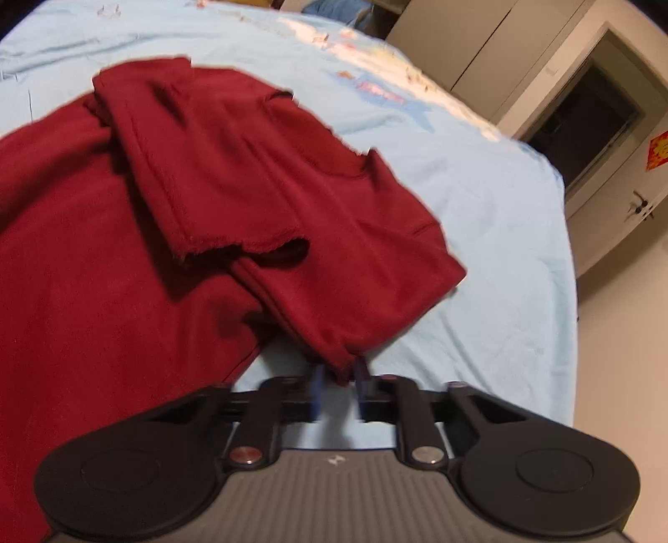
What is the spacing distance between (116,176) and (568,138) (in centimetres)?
421.6

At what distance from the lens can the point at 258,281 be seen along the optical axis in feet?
0.526

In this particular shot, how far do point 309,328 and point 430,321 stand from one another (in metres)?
0.110

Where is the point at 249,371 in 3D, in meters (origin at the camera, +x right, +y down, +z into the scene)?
(-0.045, 0.042, 0.153)

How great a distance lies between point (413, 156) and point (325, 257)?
0.956 ft

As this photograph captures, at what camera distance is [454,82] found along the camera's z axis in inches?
80.13

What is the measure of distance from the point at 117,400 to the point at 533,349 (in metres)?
0.333

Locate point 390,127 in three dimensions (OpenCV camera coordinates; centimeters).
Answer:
(8.3, -25.5, 43.4)

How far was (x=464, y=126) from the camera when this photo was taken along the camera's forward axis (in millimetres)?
731

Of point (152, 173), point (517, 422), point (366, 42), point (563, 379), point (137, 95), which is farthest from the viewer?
point (366, 42)

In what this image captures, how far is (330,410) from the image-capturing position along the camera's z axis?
0.524 ft

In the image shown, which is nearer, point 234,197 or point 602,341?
point 234,197

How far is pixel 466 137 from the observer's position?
0.651 meters

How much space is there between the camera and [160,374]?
126 mm

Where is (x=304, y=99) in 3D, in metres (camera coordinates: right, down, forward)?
(-0.047, -0.267, 0.374)

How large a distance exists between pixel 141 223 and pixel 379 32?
127.97 inches

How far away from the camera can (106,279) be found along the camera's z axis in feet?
0.444

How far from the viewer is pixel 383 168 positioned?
0.292m

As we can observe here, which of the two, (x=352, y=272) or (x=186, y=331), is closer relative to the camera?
(x=186, y=331)

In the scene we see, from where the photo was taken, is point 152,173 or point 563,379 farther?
point 563,379

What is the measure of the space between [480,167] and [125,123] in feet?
1.842

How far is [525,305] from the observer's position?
0.299 metres

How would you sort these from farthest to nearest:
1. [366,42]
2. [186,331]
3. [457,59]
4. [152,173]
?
[457,59], [366,42], [152,173], [186,331]
